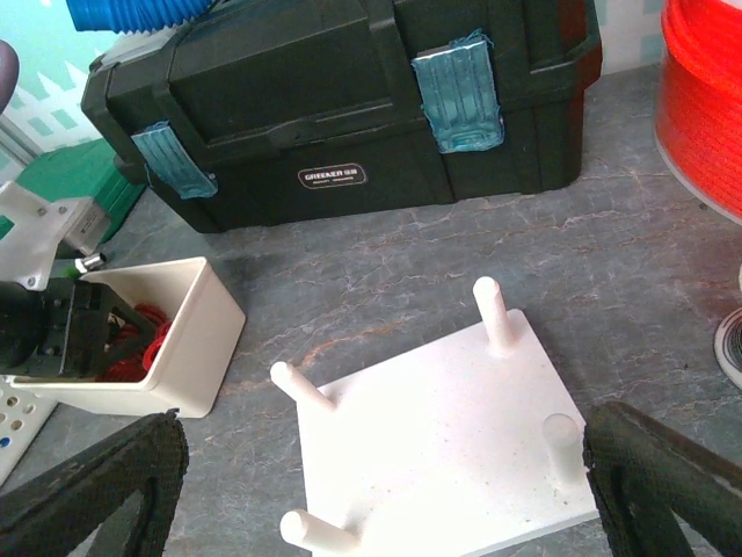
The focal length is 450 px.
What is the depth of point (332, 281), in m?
0.371
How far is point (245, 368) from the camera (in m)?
0.347
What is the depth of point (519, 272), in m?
0.310
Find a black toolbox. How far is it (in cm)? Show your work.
Position in the image: (284, 95)
Edges: (99, 130), (600, 69)
Size in pixels = √((600 − 99)² + (130 − 69)²) = 505 px
Real size ≈ 37.2 cm
Distance = focal length × real size ÷ size in pixels = 450 × 37.2 ÷ 505 = 33.1 cm
